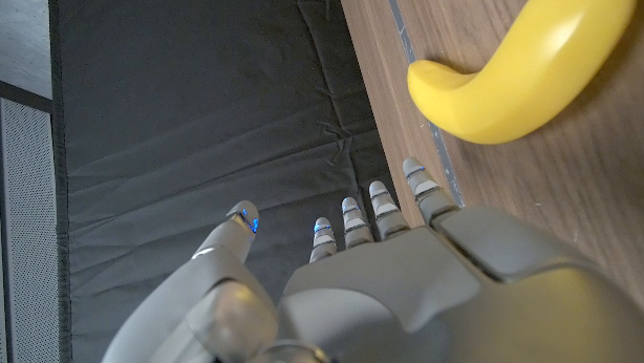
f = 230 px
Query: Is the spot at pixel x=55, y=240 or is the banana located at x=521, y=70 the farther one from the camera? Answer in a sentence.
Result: In terms of distance to the camera, between the spot at pixel x=55, y=240 and the banana located at x=521, y=70 the larger belongs to the spot at pixel x=55, y=240.
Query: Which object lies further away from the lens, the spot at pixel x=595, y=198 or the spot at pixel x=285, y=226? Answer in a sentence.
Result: Of the spot at pixel x=595, y=198 and the spot at pixel x=285, y=226, the more distant from the viewpoint is the spot at pixel x=285, y=226.
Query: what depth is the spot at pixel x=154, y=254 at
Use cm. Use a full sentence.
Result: The camera's distance to the spot at pixel x=154, y=254 comes out to 56.1 cm.
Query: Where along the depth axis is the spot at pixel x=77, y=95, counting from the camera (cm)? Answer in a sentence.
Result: From the lens, the spot at pixel x=77, y=95 is about 67.3 cm away.
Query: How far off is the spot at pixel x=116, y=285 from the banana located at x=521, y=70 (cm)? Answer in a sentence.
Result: Measured in 3D, the distance from the banana located at x=521, y=70 to the spot at pixel x=116, y=285 is 78.6 cm.
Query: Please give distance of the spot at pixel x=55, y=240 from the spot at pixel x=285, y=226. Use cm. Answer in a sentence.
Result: The distance of the spot at pixel x=55, y=240 from the spot at pixel x=285, y=226 is about 59.7 cm.
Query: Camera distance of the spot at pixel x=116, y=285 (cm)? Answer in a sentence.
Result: From the viewpoint of this photo, the spot at pixel x=116, y=285 is 55.7 cm away.
